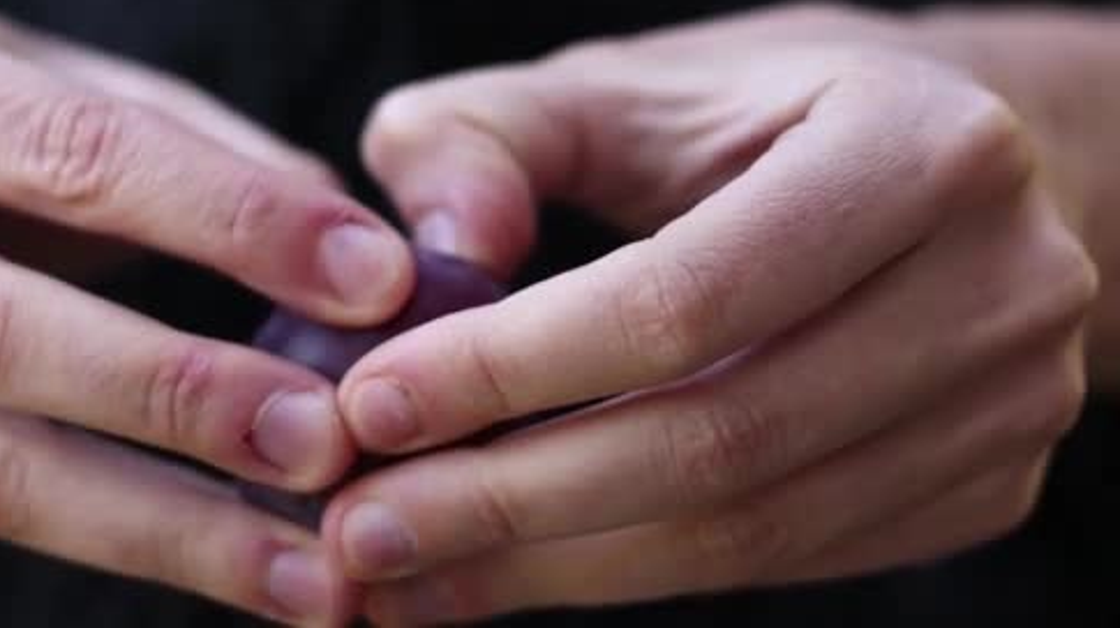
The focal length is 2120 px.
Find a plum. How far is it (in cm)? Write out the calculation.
Position in the image: (354, 345)
Endpoints: (241, 495), (449, 257)
Apparent span = sqrt((449 - 241)^2 + (495 - 257)^2) = 316 px
True span ≈ 3.9 cm
Distance = focal length * true span / apparent span = 2120 * 3.9 / 316 = 26.2 cm
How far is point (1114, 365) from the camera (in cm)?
34.2
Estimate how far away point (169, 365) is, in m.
0.249
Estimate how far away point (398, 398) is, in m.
0.245
